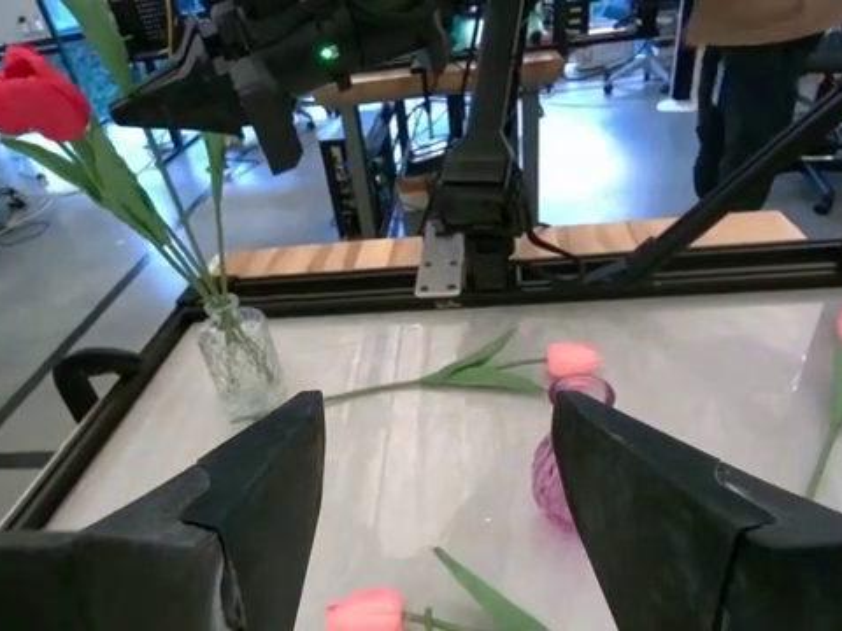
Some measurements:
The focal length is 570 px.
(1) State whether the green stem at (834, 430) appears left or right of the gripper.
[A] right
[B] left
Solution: A
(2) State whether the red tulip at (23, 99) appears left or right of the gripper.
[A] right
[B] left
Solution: B
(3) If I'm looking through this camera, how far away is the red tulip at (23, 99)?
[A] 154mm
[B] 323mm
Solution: B
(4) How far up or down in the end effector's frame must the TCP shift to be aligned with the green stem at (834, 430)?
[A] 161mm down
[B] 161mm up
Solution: A
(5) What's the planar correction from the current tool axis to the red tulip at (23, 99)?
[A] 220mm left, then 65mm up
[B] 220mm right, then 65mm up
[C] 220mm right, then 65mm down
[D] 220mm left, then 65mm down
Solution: A
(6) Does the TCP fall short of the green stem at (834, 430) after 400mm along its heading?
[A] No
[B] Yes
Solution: A
